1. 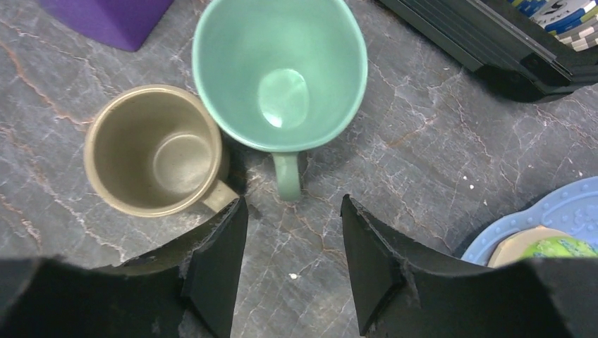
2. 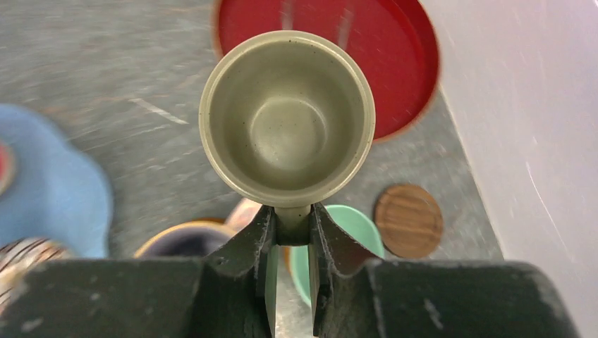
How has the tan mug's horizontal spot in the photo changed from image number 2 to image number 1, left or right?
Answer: Left.
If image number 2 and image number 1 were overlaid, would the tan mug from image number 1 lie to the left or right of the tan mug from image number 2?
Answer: Left.
